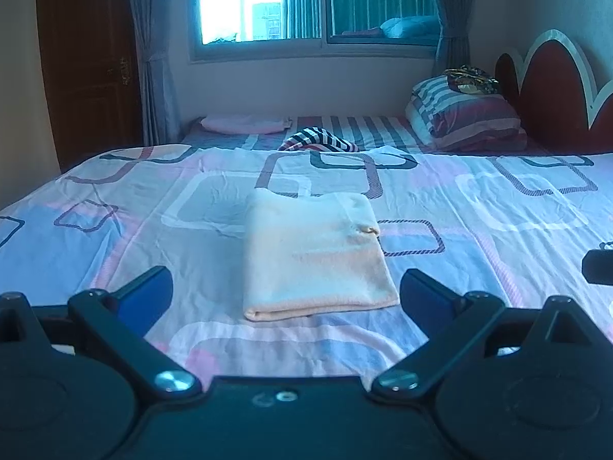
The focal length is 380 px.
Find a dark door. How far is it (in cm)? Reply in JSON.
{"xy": [87, 24], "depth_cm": 219.9}
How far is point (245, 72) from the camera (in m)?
2.326
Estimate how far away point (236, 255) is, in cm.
53.9
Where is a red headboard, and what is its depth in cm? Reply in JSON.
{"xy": [563, 94], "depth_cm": 141.8}
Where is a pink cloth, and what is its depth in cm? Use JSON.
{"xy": [244, 124], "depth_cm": 212.7}
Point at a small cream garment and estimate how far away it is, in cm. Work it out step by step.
Location: (315, 253)
Endpoints: (243, 254), (383, 254)
Span in the image = 383 − 243 = 140 px
True span ≈ 18.3 cm
Depth = focal length × true span / span in the image = 380 × 18.3 / 140 = 49.7 cm
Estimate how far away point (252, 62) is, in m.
2.300
